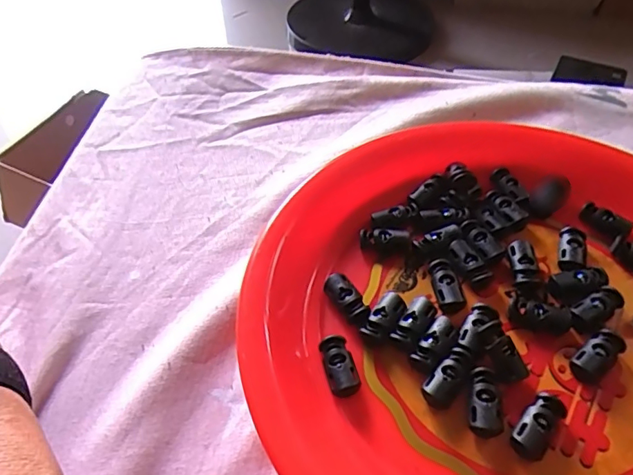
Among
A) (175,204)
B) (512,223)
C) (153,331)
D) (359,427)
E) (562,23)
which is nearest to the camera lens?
(359,427)

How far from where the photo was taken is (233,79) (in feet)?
1.26

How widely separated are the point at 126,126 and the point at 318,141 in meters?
0.14

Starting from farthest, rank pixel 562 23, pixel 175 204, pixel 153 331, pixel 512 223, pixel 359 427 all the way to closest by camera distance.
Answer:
pixel 562 23, pixel 175 204, pixel 512 223, pixel 153 331, pixel 359 427

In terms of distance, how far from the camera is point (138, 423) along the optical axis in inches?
8.72

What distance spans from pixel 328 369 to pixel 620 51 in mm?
1511

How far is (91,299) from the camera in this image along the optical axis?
0.873ft

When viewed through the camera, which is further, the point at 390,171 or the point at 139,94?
the point at 139,94

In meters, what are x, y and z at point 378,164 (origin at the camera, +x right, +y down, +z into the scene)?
(0.037, -0.044, 0.304)

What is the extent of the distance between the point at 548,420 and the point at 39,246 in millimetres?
275

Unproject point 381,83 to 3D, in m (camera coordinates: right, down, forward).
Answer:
(0.049, -0.116, 0.380)

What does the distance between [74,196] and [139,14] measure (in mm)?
375

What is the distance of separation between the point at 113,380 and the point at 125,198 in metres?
0.12

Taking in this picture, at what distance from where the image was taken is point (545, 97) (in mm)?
357

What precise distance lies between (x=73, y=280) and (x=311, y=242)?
5.09 inches

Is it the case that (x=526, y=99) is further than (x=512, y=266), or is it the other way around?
(x=526, y=99)

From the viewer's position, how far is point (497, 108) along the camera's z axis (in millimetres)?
353

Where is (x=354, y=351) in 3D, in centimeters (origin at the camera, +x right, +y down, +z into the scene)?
(1.8, 5.5, 24.3)

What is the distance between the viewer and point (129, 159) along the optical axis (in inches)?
13.16

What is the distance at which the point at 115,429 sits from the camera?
220mm

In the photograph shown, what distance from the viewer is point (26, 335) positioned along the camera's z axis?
25.5 centimetres

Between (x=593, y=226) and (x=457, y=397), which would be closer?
(x=457, y=397)

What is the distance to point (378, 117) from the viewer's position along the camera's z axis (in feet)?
1.20
